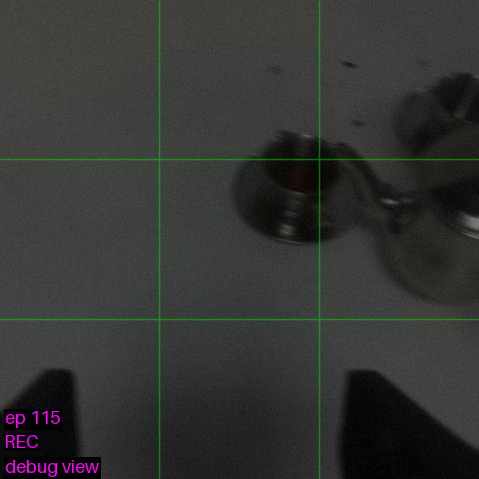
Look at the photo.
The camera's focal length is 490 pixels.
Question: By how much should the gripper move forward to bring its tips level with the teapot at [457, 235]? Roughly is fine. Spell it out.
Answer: twenty-two centimetres

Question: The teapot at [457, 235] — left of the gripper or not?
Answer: no

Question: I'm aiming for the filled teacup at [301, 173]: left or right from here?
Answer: right

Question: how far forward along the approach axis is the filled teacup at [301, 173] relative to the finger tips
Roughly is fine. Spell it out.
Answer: thirty-three centimetres

